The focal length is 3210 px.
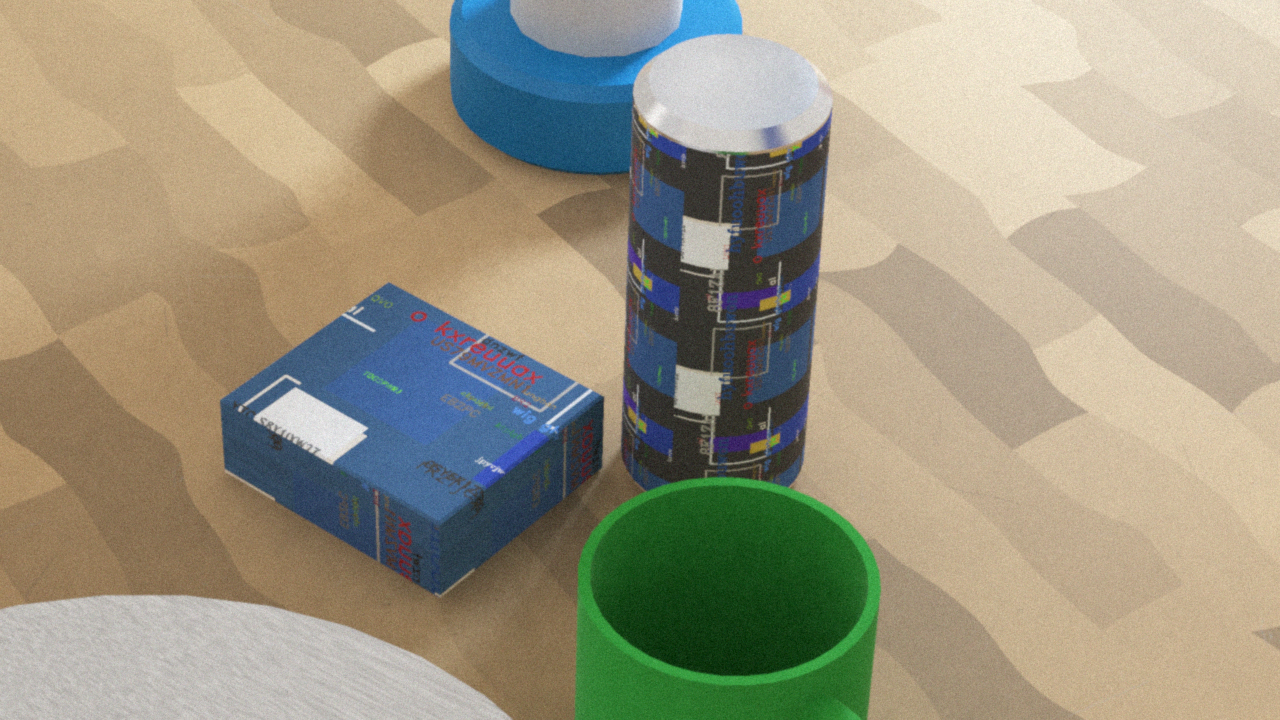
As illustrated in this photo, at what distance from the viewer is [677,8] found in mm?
1042

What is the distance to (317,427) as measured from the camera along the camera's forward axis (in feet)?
2.943

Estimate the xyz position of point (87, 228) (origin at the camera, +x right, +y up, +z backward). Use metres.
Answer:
(-0.174, 0.041, -1.012)

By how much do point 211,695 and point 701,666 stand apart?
0.129 meters

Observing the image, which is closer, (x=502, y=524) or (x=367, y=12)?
(x=502, y=524)

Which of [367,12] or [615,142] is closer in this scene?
[615,142]

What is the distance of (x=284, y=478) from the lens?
90.5cm

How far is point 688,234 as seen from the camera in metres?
0.850

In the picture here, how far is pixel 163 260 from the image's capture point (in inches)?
39.38

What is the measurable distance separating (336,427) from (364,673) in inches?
3.50

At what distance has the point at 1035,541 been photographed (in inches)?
35.87

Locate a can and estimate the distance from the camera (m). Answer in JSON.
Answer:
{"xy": [723, 260], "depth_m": 0.853}

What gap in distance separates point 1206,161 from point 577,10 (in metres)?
0.215

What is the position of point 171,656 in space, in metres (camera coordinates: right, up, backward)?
(-0.123, -0.078, -0.842)

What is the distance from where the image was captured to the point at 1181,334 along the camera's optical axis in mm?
986

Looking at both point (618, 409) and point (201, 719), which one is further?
point (618, 409)

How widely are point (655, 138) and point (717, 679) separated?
15.8 cm

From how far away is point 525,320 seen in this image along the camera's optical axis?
0.982 m
